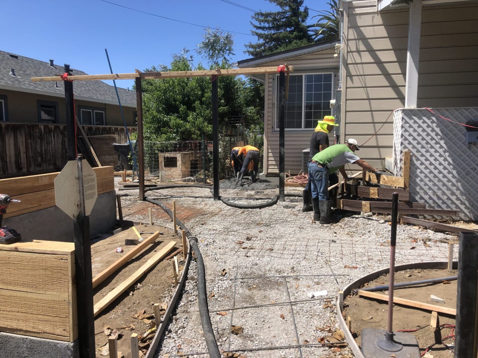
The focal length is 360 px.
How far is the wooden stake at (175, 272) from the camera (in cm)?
418.4
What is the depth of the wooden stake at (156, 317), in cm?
329.3
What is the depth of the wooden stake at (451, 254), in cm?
432.0
